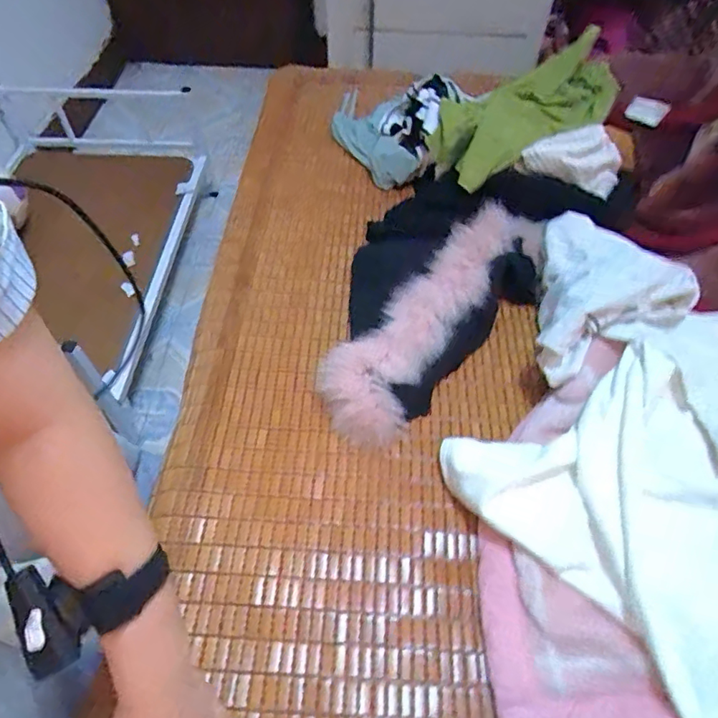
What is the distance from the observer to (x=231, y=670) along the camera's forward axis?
1.813 ft

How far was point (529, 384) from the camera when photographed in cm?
80.2

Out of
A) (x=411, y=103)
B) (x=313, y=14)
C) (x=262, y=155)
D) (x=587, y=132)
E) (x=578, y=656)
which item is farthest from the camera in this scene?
(x=313, y=14)

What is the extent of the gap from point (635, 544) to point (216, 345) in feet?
2.054

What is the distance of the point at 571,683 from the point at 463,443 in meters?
0.275

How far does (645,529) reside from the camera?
1.967 feet

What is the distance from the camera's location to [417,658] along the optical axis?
568 millimetres

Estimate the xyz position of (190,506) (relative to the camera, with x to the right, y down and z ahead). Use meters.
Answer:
(-0.209, 0.184, 0.653)

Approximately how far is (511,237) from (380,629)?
0.661m

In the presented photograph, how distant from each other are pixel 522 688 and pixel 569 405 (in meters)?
0.339

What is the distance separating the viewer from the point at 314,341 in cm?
83.2

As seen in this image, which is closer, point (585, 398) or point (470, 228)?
point (585, 398)

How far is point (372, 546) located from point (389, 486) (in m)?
0.079

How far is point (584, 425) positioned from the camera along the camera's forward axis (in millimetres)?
650

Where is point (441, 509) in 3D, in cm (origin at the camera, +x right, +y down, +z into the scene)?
(10.5, 19.1, 67.1)

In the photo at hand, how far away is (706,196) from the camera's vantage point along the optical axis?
3.086ft

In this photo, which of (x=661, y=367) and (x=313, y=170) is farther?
(x=313, y=170)

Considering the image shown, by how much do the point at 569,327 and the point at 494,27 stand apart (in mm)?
2116

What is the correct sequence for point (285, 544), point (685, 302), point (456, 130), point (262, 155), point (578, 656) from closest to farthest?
point (578, 656) < point (285, 544) < point (685, 302) < point (456, 130) < point (262, 155)

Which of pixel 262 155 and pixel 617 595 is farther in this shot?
pixel 262 155

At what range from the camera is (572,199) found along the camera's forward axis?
95.3cm

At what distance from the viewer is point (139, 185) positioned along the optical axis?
1.655 m

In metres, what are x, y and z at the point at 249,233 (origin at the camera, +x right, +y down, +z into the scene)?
(-0.211, -0.243, 1.017)
